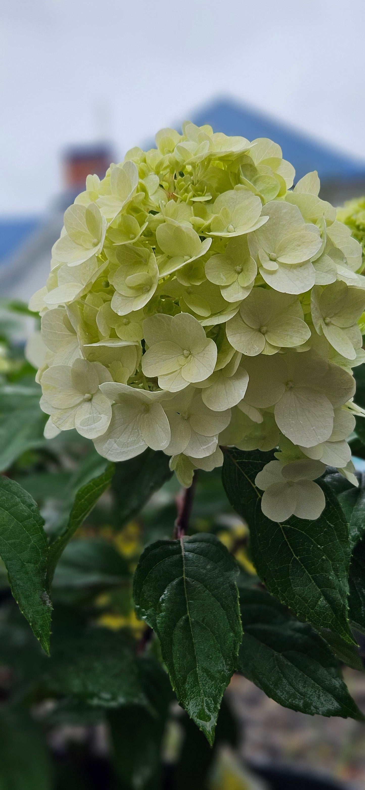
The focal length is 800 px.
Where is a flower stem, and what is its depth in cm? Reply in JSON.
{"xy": [184, 509], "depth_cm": 45.4}
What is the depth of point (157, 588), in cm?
37.8
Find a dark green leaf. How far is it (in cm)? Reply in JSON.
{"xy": [192, 618], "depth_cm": 36.6}
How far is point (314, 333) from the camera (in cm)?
35.2
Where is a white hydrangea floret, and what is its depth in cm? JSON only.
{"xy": [291, 490], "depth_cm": 35.7}
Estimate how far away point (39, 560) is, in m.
0.367
